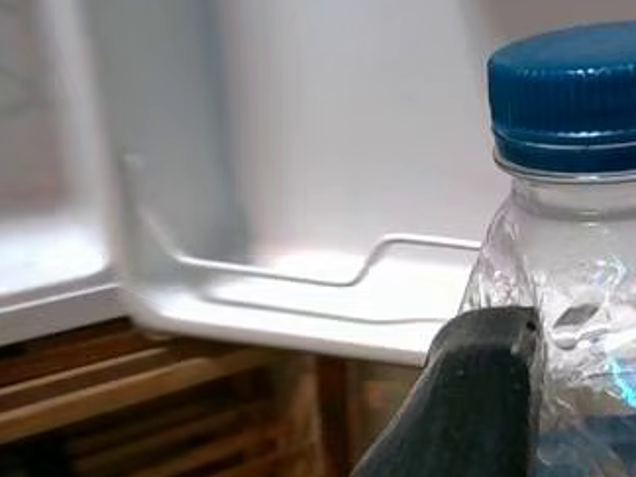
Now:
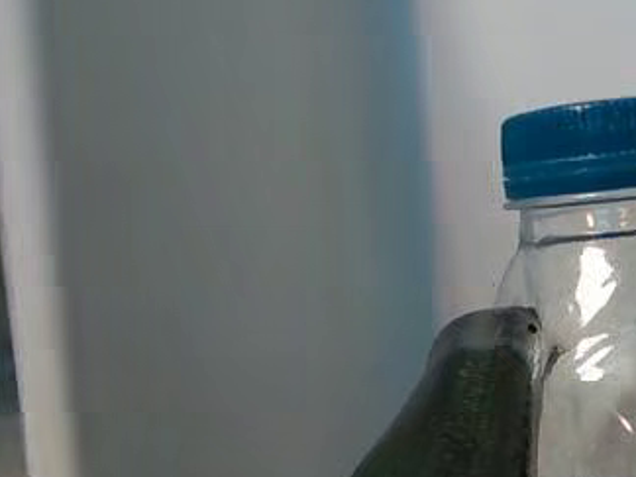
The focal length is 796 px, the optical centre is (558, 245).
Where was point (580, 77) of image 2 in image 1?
out of view
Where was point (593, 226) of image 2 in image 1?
moved
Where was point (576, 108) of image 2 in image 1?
moved
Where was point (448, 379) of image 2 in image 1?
on the gripper
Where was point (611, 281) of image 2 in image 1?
moved
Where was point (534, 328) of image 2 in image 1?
on the gripper
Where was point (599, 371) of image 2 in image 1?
moved
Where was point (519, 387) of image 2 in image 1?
on the gripper
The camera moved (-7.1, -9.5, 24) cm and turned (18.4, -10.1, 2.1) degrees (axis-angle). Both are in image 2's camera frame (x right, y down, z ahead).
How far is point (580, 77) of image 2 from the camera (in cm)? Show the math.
In image 1: out of view, so can't triangulate
Depth ≈ 13.5 cm
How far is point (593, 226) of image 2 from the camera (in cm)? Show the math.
In image 1: it moved, so can't triangulate
Depth ≈ 10.1 cm
